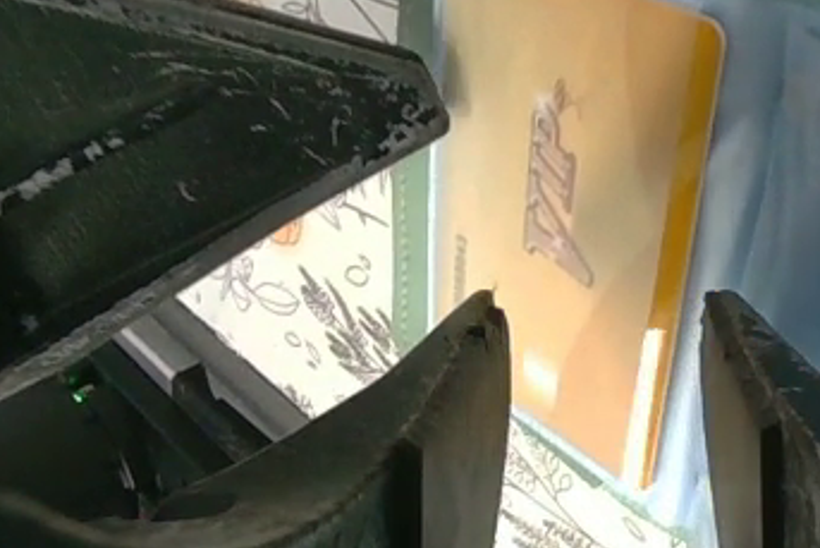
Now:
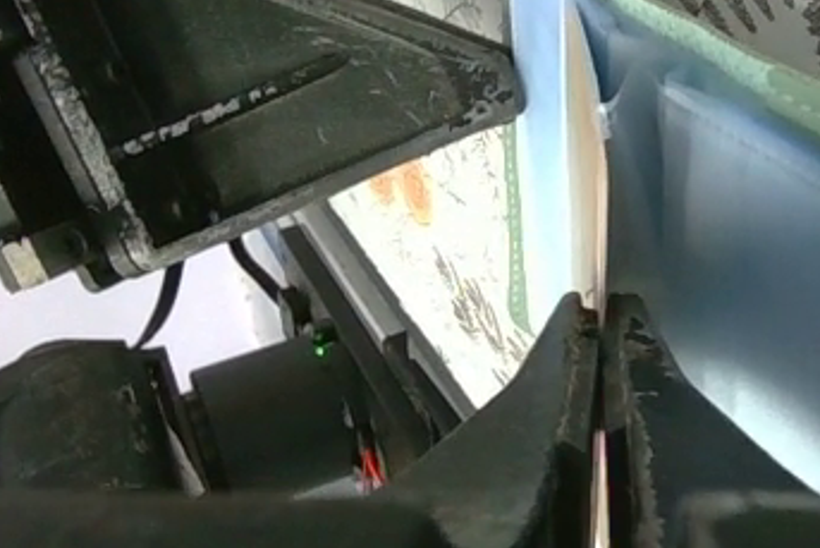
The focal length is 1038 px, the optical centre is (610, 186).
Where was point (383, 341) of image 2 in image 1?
[171, 377]
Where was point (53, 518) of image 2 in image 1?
on the gripper
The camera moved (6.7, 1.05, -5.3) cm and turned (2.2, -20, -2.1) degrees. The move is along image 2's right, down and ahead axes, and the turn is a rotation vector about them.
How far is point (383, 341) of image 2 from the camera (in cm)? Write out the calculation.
Same point in image 1: (171, 377)
Lens distortion: small
Without the rotation = (171, 377) rotated by (-2.2, 20, 2.1) degrees = (549, 393)
Shift in x = 549 − 383 = 166 px
Pixels from centre = 549 − 610 = -61 px
Depth = (focal length × move right − pixels from centre × move ahead) ÷ shift = (1038 × 6.7 − (-61) × (-5.3)) ÷ 166 = (6954.6 − 323.3) ÷ 166 = 6631.3 ÷ 166 = 39.9 cm
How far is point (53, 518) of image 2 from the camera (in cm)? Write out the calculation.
Same point in image 1: it moves with the camera, so can't triangulate
Depth by eye ≈ 3.4 cm
